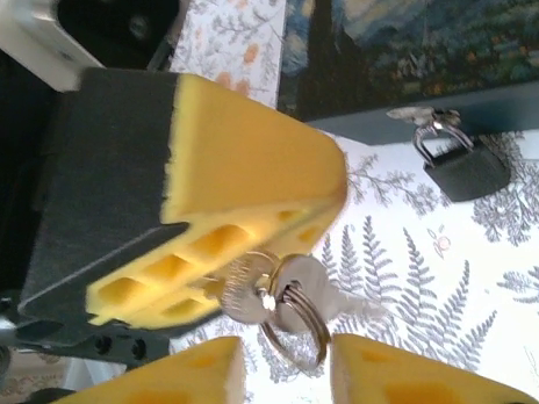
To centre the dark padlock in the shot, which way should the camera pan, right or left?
Right
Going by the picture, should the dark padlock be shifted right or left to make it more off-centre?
Right
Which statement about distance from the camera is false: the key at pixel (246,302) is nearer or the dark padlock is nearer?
The dark padlock is nearer
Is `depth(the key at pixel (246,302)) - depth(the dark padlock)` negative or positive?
Negative
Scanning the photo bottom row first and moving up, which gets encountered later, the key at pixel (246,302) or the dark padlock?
The dark padlock
